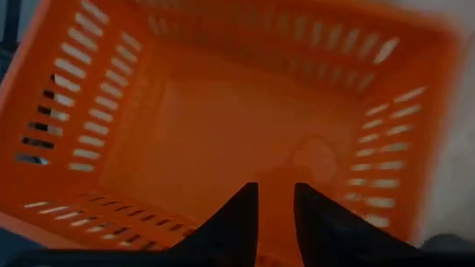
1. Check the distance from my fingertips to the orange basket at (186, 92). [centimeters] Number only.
18.1
